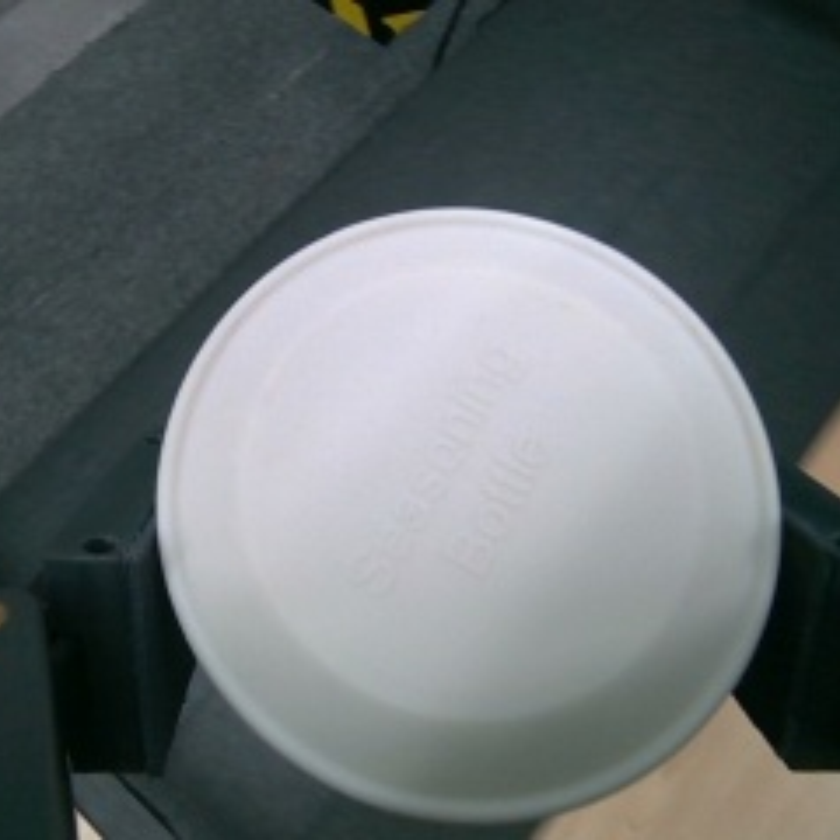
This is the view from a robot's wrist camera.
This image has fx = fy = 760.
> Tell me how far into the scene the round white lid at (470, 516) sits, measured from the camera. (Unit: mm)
83 millimetres.
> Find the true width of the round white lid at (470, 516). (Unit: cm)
6.7 centimetres.
